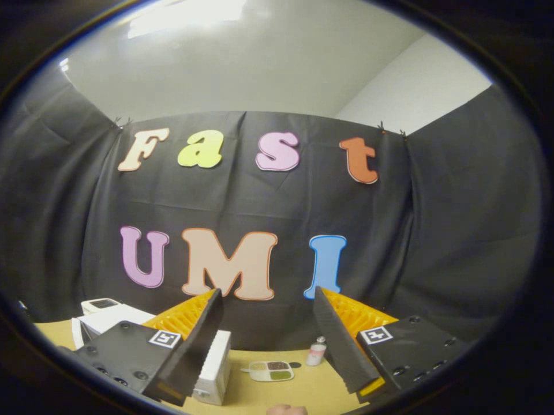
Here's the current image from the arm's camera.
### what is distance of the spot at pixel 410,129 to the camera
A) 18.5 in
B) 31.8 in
B

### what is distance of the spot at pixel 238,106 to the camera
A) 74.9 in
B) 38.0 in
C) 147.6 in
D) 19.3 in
A

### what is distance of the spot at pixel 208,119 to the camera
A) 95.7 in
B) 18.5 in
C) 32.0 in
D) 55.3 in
C

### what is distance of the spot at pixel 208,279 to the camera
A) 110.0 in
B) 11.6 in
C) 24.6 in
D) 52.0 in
C

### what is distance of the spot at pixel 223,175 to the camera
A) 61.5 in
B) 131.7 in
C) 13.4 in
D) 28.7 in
D

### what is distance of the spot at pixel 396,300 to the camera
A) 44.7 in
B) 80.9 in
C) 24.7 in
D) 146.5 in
C

